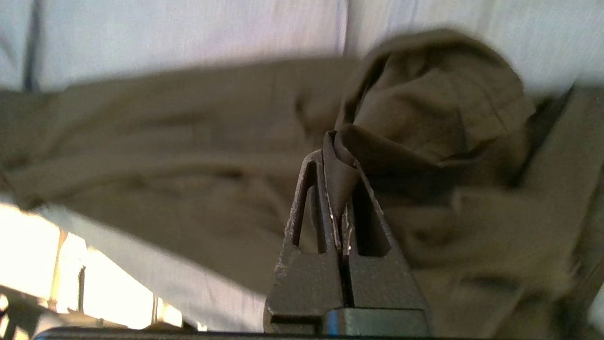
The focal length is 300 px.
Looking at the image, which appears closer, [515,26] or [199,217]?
[515,26]

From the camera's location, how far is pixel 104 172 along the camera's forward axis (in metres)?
0.331

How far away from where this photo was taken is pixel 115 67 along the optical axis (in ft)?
1.147

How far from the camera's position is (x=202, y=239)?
0.932 ft

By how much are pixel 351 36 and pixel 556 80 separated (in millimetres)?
138

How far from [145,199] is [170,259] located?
0.076 m

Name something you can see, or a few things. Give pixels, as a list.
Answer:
- black cloth (424, 109)

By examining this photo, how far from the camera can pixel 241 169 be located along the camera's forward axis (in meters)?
0.251

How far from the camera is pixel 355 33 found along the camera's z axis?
233mm

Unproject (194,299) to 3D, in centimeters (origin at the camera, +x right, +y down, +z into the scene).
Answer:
(-11.8, 14.0, 33.1)

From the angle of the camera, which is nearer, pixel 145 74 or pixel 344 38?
pixel 344 38

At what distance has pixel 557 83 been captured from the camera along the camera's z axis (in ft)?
0.605

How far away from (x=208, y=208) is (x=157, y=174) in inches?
2.91

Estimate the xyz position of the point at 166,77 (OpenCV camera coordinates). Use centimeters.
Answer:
(-14.1, -9.7, 31.5)

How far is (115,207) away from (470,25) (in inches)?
14.79

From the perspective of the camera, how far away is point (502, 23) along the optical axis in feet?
0.636

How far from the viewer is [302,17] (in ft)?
0.846

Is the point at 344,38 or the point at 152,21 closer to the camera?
the point at 344,38
